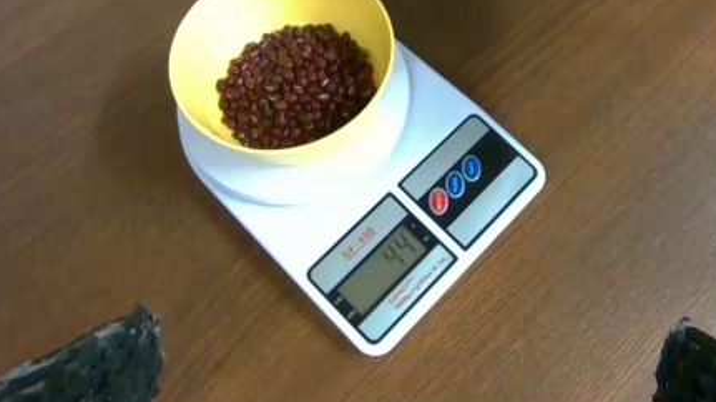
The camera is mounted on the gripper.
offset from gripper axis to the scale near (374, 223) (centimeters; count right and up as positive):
(-2.5, -9.8)
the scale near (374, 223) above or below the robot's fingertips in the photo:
above
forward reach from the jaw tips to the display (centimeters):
18.4
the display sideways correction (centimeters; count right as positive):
-0.9
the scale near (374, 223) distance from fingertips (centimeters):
21.8
